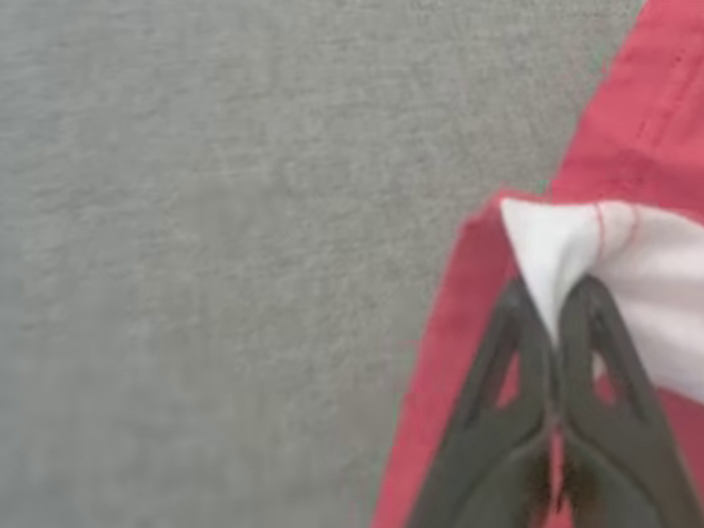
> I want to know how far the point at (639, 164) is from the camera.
The camera is 17.0 centimetres from the point at (639, 164).
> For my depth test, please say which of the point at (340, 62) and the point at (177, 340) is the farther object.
the point at (340, 62)
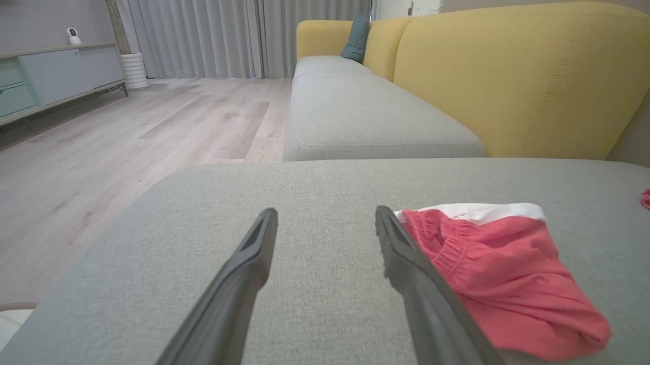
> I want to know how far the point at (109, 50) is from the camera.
The camera is 220.7 centimetres from the point at (109, 50).
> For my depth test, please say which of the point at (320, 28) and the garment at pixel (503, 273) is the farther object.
the point at (320, 28)
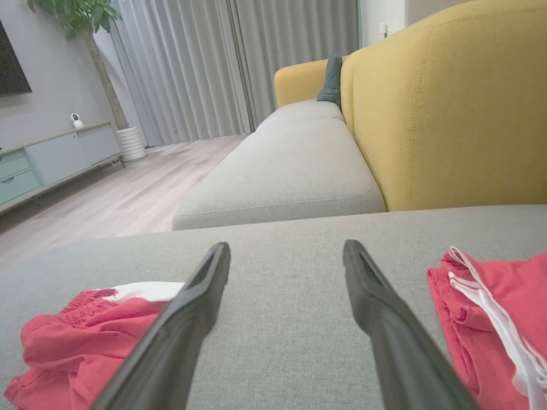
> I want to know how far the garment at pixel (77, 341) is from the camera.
The camera is 24.5 centimetres from the garment at pixel (77, 341).
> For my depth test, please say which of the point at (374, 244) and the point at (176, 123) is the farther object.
the point at (176, 123)
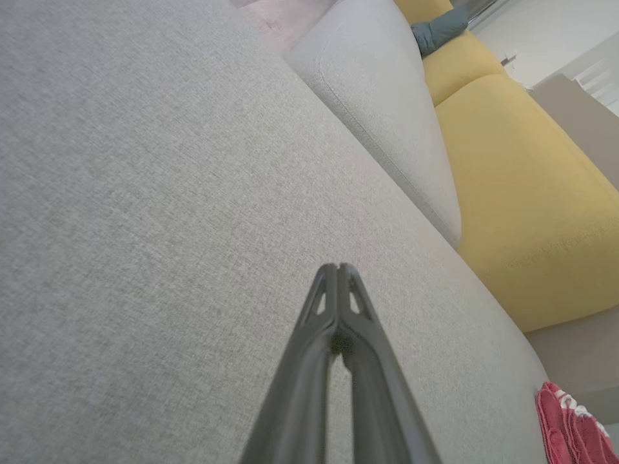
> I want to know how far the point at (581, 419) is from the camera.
The camera is 40.2 centimetres from the point at (581, 419).
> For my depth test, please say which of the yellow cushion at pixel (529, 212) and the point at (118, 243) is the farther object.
the yellow cushion at pixel (529, 212)
